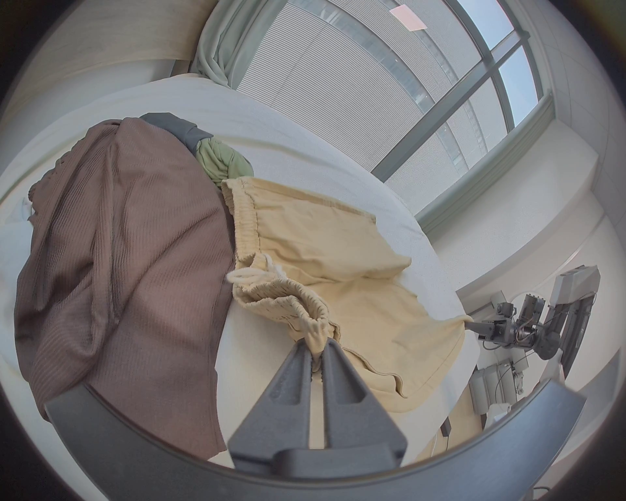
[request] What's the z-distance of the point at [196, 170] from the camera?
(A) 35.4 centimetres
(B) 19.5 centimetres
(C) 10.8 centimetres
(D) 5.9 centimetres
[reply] B
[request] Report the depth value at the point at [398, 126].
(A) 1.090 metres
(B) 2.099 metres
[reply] A
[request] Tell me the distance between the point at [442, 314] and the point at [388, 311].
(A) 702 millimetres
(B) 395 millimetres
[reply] B
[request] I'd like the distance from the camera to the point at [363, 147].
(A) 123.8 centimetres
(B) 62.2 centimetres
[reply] A
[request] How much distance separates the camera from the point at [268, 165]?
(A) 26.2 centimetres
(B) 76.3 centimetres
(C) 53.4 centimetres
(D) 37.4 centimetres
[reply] D
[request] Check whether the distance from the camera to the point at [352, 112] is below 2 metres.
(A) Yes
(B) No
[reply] A
